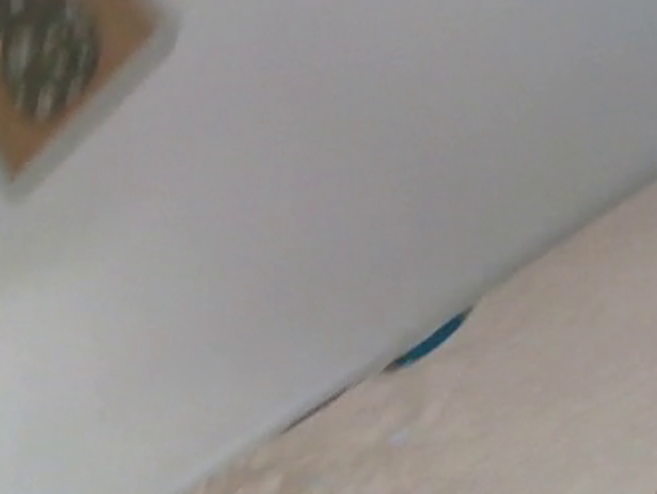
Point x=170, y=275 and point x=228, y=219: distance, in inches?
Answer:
approximately 0.5 in
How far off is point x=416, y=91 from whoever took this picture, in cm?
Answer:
approximately 8.9 cm
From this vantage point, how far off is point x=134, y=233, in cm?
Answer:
approximately 10.4 cm
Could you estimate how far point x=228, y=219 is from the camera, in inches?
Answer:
approximately 3.9 in
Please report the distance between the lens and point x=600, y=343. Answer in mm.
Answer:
approximately 169 mm
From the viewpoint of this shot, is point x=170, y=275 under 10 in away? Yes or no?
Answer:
yes
